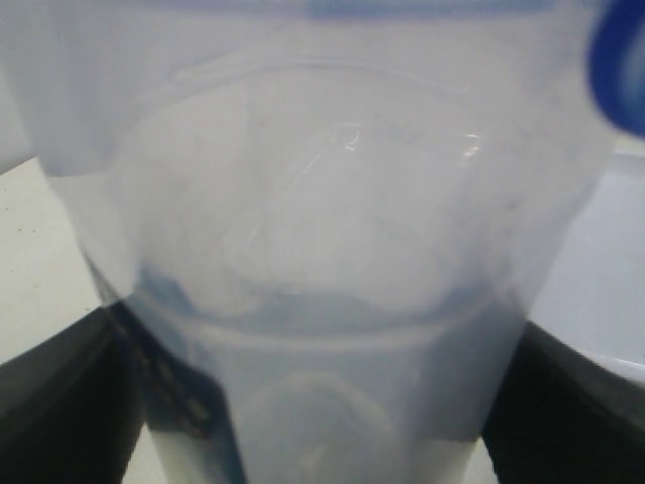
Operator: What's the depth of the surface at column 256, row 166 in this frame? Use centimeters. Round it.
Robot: roughly 28 centimeters
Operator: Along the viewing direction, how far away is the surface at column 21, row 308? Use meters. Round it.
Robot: roughly 0.24 meters
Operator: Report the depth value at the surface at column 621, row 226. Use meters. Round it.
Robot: roughly 0.26 meters
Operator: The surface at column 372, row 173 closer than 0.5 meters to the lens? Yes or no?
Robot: yes
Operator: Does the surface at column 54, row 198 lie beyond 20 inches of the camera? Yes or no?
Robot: no
